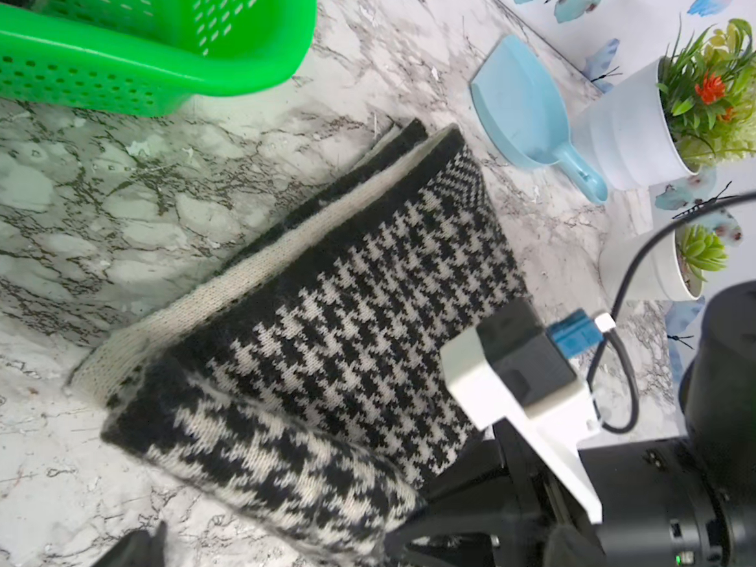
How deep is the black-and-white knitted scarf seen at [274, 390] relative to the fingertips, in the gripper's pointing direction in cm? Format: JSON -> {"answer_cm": 14.4}
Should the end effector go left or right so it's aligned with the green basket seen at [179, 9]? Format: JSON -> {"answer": "left"}
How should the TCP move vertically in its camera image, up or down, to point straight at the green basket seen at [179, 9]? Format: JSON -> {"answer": "up"}
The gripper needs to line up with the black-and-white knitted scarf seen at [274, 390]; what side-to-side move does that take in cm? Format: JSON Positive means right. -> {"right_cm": -4.0}
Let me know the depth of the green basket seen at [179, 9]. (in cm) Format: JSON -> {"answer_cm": 26.5}
